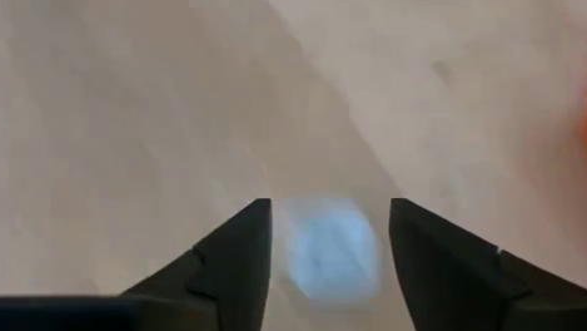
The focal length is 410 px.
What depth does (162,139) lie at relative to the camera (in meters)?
0.20

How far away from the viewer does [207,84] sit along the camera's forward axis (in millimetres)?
207

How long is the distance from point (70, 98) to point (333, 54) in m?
0.14

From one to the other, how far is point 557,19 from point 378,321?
0.17m

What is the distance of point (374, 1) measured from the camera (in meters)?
0.21

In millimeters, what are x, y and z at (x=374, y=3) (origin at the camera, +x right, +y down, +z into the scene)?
(43, -86, 212)

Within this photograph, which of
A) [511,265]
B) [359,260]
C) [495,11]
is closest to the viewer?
[511,265]

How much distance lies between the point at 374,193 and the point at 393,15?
0.09 meters

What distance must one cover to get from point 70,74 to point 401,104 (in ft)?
0.57

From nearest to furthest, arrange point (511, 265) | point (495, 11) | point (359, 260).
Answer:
point (511, 265) < point (359, 260) < point (495, 11)

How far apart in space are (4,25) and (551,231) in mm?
300

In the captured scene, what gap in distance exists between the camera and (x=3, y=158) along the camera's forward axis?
0.664ft

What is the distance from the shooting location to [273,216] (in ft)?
0.62

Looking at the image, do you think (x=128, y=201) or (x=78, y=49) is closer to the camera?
(x=128, y=201)

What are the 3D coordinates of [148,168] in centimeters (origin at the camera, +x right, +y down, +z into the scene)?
(-7.0, 0.1, 19.7)

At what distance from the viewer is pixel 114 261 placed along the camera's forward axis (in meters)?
0.19

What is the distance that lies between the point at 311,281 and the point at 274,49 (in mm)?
116

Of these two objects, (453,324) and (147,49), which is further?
(147,49)

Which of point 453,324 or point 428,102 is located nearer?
point 453,324

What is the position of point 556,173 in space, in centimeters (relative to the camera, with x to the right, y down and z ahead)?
(11.8, 0.4, 18.3)

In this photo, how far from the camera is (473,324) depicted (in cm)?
6.8

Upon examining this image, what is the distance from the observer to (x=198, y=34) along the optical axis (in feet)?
0.70

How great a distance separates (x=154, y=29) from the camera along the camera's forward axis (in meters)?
0.22
